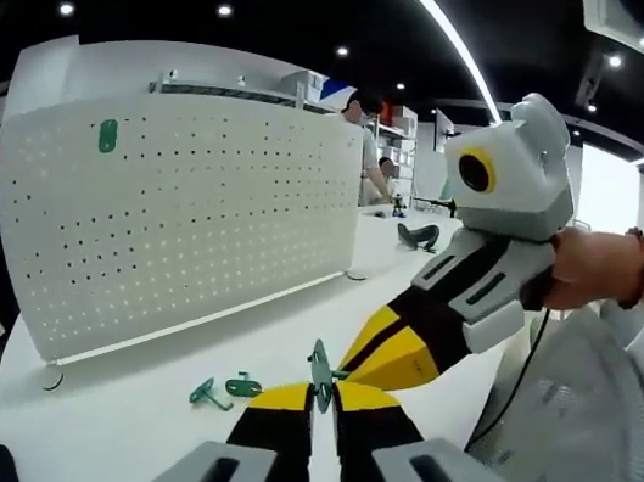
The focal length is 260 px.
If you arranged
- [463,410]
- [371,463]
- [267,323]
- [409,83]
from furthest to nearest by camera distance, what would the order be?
[409,83] > [267,323] > [463,410] > [371,463]

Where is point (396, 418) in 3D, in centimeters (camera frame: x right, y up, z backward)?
(2.3, -5.4, -6.3)

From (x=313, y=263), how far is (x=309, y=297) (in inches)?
3.23

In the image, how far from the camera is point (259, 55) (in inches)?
102.93

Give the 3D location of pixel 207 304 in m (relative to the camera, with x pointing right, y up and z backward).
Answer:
(-0.197, -0.107, -0.401)

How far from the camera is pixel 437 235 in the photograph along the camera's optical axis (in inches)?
36.57

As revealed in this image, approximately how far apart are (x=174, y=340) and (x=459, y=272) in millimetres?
400

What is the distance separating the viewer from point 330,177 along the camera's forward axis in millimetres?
540

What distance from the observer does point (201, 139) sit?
1.085ft

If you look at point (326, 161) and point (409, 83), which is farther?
point (409, 83)

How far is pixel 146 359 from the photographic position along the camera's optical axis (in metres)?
0.283

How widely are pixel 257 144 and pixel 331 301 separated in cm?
33.2

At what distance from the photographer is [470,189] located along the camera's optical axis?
131 millimetres

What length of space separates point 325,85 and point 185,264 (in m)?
3.956

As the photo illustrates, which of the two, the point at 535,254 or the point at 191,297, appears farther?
the point at 191,297

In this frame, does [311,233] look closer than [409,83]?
Yes

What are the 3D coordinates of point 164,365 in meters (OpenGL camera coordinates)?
(-0.222, -0.171, -0.282)

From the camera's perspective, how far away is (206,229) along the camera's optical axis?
1.226 feet

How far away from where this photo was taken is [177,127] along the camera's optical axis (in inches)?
11.74

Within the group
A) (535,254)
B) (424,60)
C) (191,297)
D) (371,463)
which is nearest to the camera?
(371,463)

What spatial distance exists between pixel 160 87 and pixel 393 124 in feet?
14.012

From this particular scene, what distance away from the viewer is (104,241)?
258 millimetres

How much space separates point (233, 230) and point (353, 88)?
14.618ft
